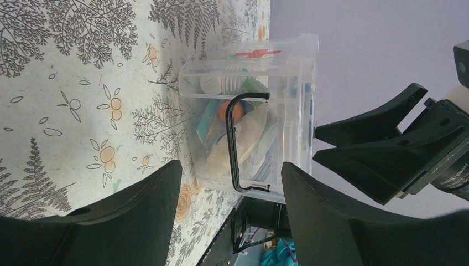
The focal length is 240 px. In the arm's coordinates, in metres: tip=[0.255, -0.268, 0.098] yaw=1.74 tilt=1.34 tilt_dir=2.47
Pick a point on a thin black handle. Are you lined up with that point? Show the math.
Thin black handle: pixel (262, 95)
Going straight down, the gripper lands at: (116, 154)
Error right in the image ≈ 0.073 m
Error up in the image ≈ 0.042 m
Image right, in the arm's axes = (cos(yaw), sin(yaw)) = (cos(1.74), sin(1.74)) = (-0.168, 0.986)
Image up, in the arm's axes = (-sin(yaw), cos(yaw)) = (-0.986, -0.168)
Move = error right * image right + error up * image up = 0.073 * (-0.168, 0.986) + 0.042 * (-0.986, -0.168) = (-0.054, 0.065) m
Goal = tip + move = (0.255, -0.268) + (-0.054, 0.065) = (0.201, -0.203) m
Distance to move = sqrt((-0.054)^2 + 0.065^2) = 0.085 m
Lined up (within 0.02 m)? 0.085 >= 0.02, so no
